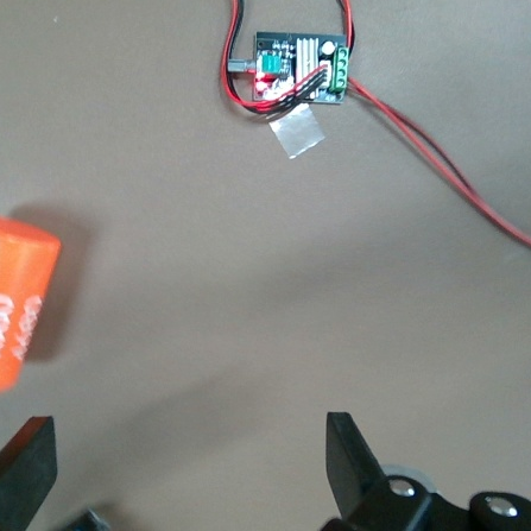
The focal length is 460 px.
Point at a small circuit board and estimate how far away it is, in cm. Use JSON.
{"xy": [288, 56], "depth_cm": 24.4}
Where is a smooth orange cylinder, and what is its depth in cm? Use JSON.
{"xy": [2, 264], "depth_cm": 21.8}
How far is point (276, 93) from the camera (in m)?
0.25
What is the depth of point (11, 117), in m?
0.25
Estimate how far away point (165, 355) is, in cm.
26.8
